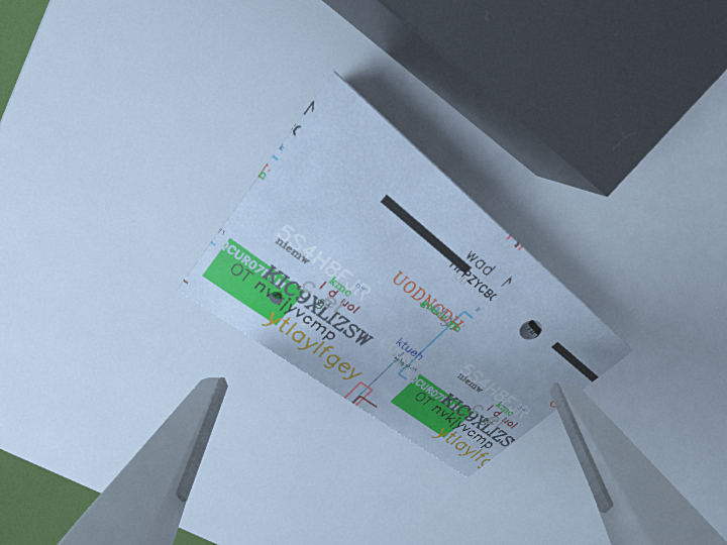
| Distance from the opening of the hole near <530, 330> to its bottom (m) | 0.009 |
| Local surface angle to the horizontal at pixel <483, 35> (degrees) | 0 |
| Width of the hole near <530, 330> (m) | 0.009 |
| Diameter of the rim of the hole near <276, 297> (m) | 0.005 |
